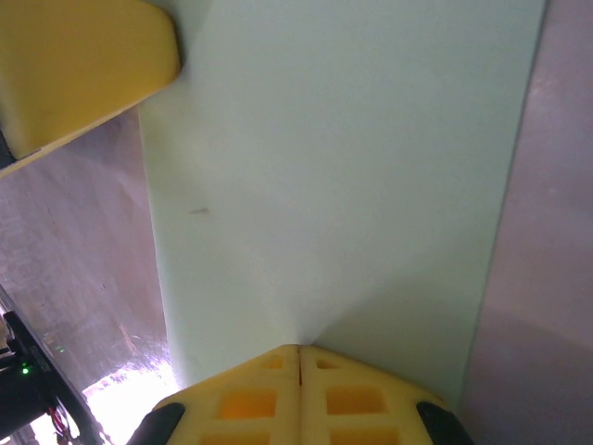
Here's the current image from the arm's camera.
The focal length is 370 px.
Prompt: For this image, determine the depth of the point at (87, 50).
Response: about 6.8 cm

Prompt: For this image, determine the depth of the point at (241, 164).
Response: about 8.5 cm

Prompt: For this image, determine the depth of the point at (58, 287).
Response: about 24.2 cm

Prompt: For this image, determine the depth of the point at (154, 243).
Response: about 12.7 cm

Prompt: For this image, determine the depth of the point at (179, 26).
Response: about 8.4 cm

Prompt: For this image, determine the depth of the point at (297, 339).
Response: about 9.2 cm

